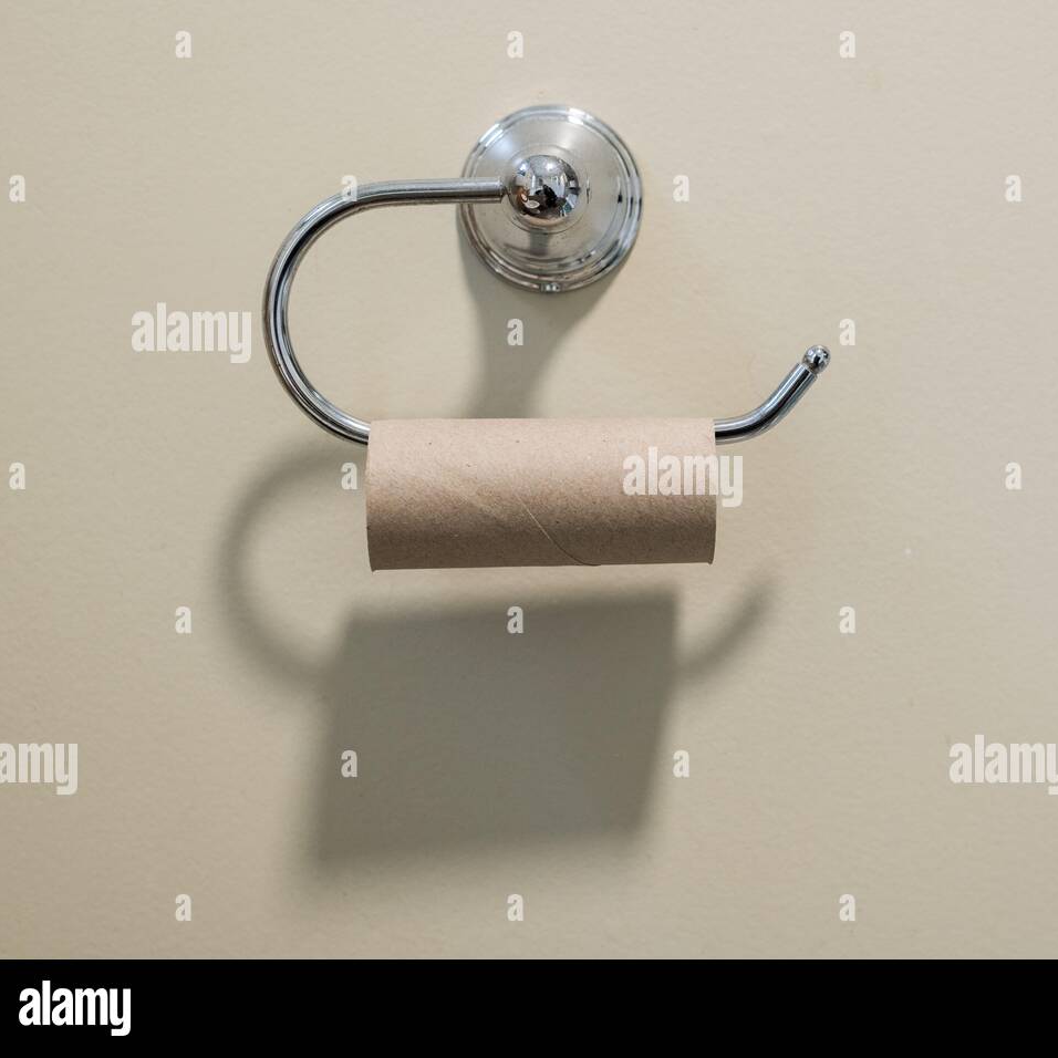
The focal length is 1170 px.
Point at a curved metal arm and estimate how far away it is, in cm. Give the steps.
Pixel: (444, 196)
Opposite edges: (271, 269), (802, 391)
Apparent span = √((802 − 271)² + (391 − 269)²) = 545 px
Physical span ≈ 15.7 cm
Distance from the camera = focal length × physical span / apparent span = 1170 × 15.7 / 545 = 33.7 cm
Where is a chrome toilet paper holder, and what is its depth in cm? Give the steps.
Pixel: (522, 235)
Opposite edges: (280, 248), (825, 348)
Apparent span = √((825 − 280)² + (348 − 248)²) = 554 px
Physical span ≈ 17.7 cm
Distance from the camera = focal length × physical span / apparent span = 1170 × 17.7 / 554 = 37.4 cm
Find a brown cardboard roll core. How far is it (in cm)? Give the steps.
Pixel: (539, 491)
Opposite edges: (370, 494), (715, 491)
Apparent span = √((715 − 370)² + (494 − 491)²) = 345 px
Physical span ≈ 9.7 cm
Distance from the camera = focal length × physical span / apparent span = 1170 × 9.7 / 345 = 32.9 cm
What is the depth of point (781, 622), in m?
0.398
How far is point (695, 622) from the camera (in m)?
0.395
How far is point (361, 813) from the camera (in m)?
0.396
